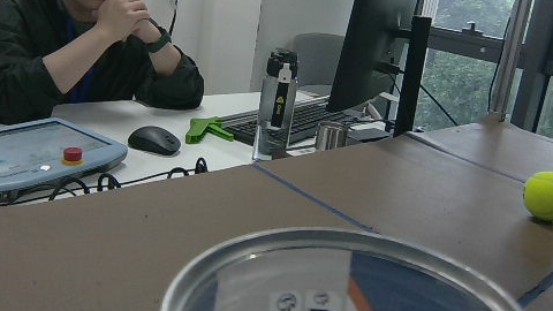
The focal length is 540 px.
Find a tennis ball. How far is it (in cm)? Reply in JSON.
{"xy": [548, 196], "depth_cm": 72.1}
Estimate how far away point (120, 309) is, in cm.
42.7
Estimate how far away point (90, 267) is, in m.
0.47
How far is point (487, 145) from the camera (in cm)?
110.4
